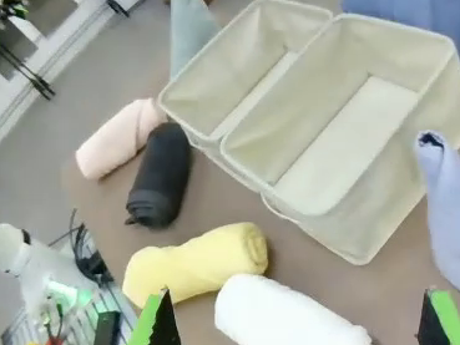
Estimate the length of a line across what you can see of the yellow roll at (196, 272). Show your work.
Actual size ≈ 7.6 cm
Opposite edges: (188, 242), (202, 293)
Apparent size = √((202 - 188)² + (293 - 242)²) = 53 px
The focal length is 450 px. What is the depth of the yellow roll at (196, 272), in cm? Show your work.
Distance = focal length × actual size / apparent size = 450 × 7.6 / 53 = 64.5 cm
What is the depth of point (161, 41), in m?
3.224
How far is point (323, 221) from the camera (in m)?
0.488
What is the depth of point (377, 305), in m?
0.537
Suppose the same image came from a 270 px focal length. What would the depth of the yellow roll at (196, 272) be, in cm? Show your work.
Distance = focal length × actual size / apparent size = 270 × 7.6 / 53 = 38.7 cm
